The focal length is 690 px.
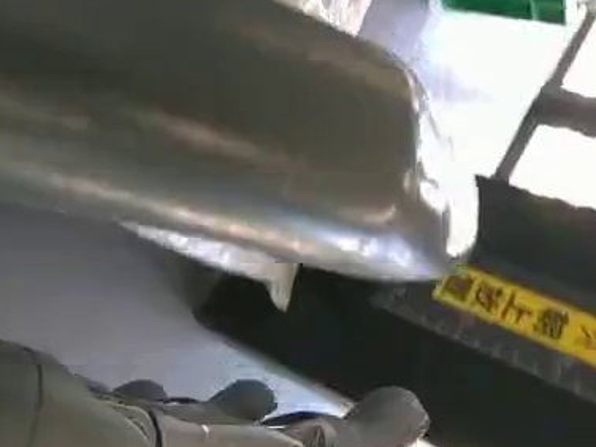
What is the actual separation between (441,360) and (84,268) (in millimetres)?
177

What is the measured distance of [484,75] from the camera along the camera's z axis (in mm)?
703

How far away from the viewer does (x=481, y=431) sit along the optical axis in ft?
1.047

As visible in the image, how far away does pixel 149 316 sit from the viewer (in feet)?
1.212

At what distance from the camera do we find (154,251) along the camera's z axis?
0.355 metres

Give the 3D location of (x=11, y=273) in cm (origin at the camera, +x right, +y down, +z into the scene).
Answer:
(-12.1, 2.1, 28.2)

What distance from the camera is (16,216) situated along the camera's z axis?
276 millimetres

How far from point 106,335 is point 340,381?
121 mm

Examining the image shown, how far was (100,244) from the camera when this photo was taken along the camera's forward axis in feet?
1.053

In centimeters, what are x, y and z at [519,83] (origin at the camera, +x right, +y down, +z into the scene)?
(25.5, -16.3, 81.3)

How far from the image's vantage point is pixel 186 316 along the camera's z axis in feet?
1.305

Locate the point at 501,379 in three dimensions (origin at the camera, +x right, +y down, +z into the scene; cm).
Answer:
(9.4, 7.3, 32.7)

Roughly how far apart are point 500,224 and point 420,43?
234 mm

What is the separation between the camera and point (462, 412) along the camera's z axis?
32.6cm

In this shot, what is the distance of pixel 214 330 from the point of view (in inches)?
15.58
